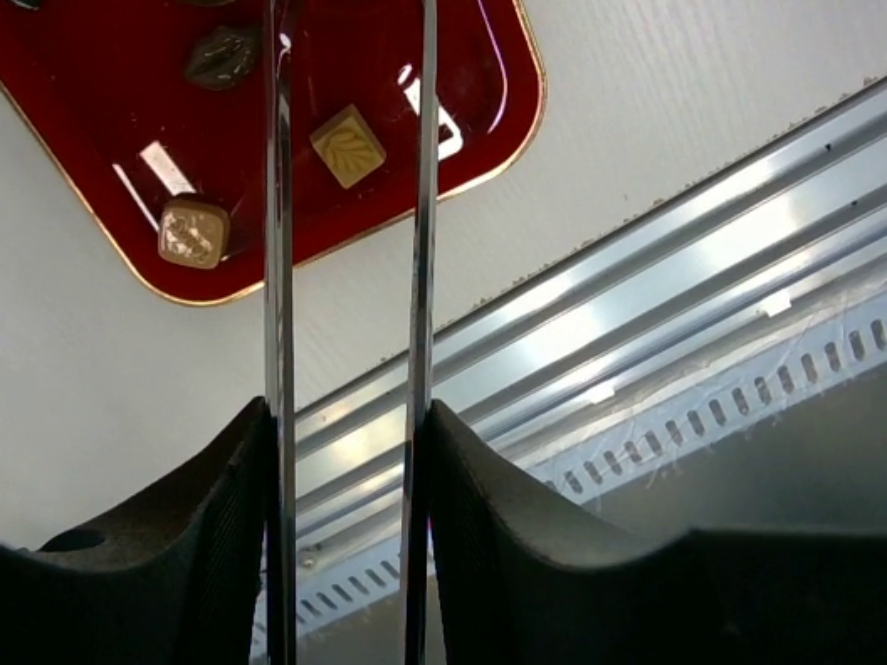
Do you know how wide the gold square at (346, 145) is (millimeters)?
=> 20 mm
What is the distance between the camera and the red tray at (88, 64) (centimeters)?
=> 23.4 cm
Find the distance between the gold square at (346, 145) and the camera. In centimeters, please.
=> 23.3 cm
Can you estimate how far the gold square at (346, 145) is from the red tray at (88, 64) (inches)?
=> 3.8 in
